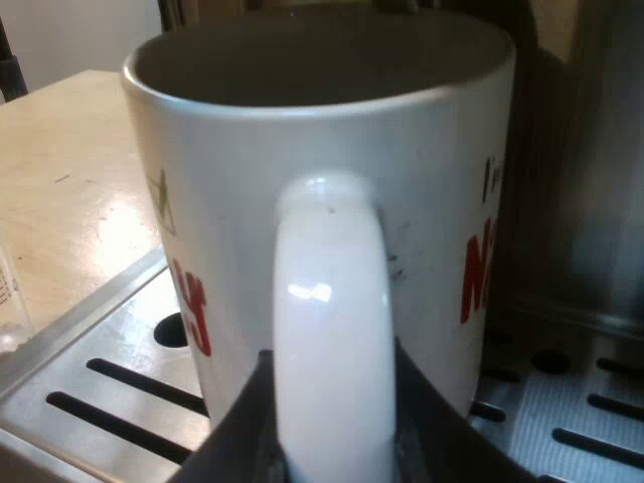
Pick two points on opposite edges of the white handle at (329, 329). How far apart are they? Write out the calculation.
Actual size ≈ 1.6 cm
Opposite edges: (273, 331), (391, 328)
Apparent size = √((391 − 273)² + (331 − 328)²) = 118 px
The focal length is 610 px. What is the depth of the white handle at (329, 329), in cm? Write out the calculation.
Distance = focal length × actual size / apparent size = 610 × 1.6 / 118 = 8.3 cm
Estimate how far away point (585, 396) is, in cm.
17.1
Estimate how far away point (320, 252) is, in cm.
8.9
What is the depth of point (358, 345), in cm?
8.2
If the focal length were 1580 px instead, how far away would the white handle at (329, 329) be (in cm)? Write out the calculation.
Distance = focal length × actual size / apparent size = 1580 × 1.6 / 118 = 21.4 cm
